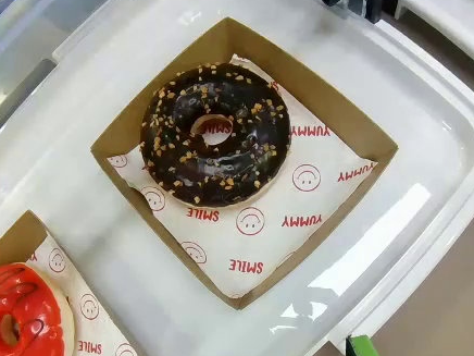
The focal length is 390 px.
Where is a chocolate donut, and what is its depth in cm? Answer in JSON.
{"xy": [222, 173], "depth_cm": 22.4}
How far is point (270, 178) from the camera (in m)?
0.230
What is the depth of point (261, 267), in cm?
23.6
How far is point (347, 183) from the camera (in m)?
0.239
